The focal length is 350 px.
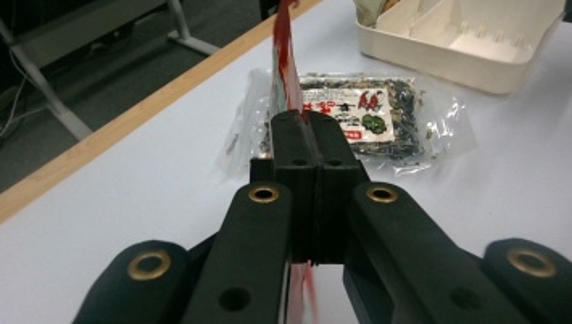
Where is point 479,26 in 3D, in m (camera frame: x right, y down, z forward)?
(0.280, -0.196, 0.507)

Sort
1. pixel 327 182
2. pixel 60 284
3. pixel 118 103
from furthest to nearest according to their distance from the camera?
1. pixel 118 103
2. pixel 60 284
3. pixel 327 182

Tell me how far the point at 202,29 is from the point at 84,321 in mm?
2241

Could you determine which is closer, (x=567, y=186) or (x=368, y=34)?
(x=567, y=186)

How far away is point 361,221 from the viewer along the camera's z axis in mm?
75

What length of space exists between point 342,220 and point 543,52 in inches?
21.50

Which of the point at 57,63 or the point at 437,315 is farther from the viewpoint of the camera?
the point at 57,63

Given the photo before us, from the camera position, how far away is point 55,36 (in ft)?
4.859

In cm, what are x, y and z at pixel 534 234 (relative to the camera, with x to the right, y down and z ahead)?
(21.7, 6.4, 31.0)

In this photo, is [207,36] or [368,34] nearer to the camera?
[368,34]

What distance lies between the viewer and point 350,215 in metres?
0.082

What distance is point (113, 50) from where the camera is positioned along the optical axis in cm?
203.8

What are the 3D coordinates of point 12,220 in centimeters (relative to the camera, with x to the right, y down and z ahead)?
(-30.3, 6.4, 37.9)

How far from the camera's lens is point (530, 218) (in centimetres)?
32.0

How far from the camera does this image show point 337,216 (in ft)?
0.296

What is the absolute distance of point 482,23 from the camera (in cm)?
50.2

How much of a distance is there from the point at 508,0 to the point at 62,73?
2.151 meters

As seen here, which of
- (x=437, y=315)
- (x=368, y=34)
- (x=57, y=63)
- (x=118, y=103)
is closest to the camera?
(x=437, y=315)

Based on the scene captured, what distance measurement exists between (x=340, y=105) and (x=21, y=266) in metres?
0.379

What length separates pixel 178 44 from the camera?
79.06 inches

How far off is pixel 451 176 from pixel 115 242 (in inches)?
13.64

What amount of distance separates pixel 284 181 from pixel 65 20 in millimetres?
1838

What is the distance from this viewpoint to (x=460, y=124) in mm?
397
